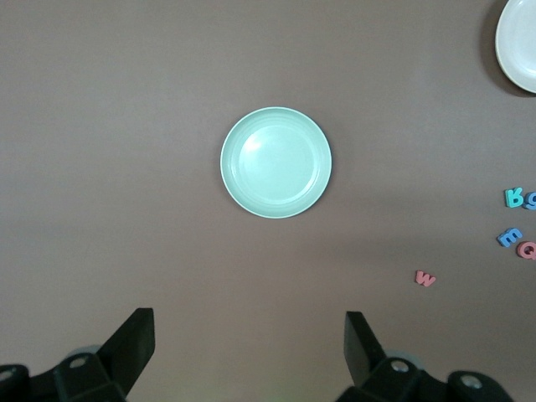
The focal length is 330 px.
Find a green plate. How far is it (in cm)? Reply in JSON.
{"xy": [276, 163], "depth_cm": 60.5}
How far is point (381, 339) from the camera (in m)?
0.660
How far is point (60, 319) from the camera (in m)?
0.678
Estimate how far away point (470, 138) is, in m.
0.590
